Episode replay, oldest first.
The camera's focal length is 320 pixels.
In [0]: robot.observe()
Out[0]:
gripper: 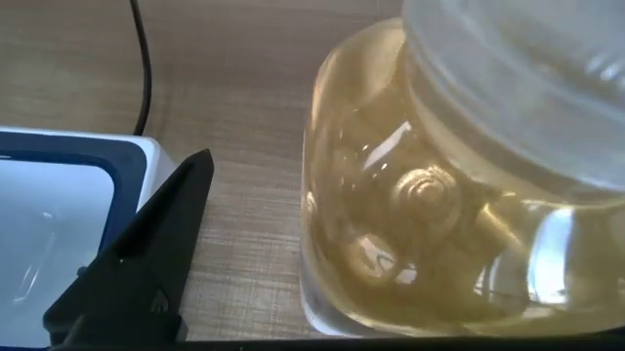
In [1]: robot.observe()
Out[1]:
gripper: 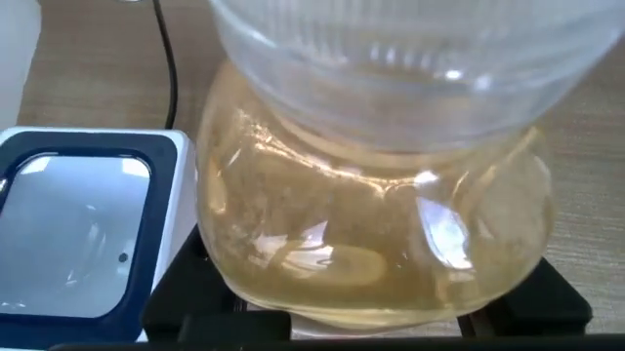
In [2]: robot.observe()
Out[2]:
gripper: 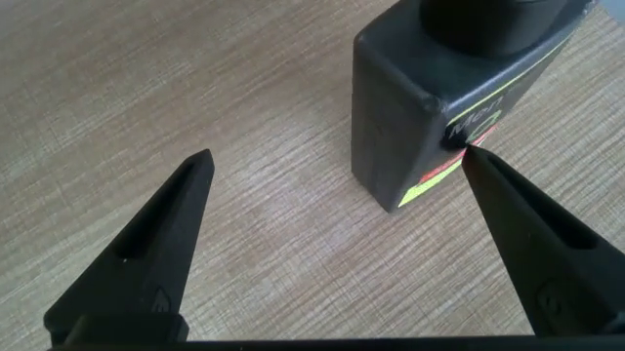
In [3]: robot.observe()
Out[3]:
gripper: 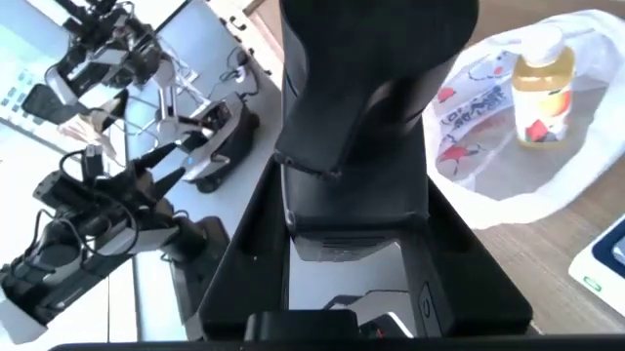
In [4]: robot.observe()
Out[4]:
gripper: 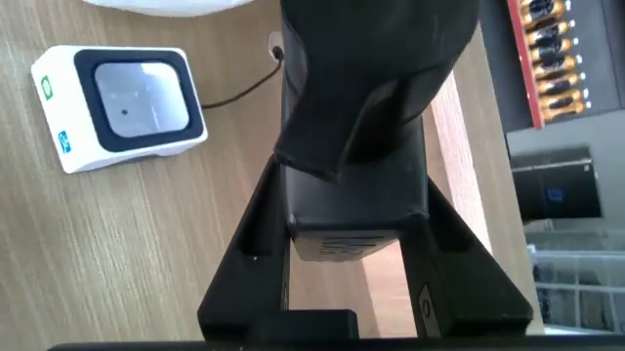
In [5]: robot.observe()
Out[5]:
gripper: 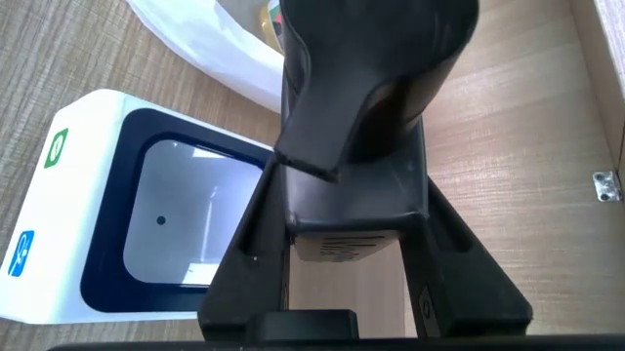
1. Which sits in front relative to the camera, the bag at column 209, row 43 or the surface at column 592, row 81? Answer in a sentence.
Checking the bag at column 209, row 43 against the surface at column 592, row 81, the one with less depth is the bag at column 209, row 43.
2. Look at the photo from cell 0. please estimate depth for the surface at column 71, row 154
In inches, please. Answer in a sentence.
Along the camera's viewing axis, the surface at column 71, row 154 is 4.7 inches out.
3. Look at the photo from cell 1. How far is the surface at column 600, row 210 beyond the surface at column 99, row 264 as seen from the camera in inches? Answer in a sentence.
The surface at column 600, row 210 sits deeper in the scene than the surface at column 99, row 264, by 2.6 inches.
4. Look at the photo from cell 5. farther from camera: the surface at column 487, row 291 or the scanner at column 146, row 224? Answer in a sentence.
Out of the surface at column 487, row 291 and the scanner at column 146, row 224, the one further from the camera is the scanner at column 146, row 224.
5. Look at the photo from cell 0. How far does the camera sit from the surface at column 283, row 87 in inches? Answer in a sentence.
From where the picture was taken, the surface at column 283, row 87 is about 8.9 inches away.
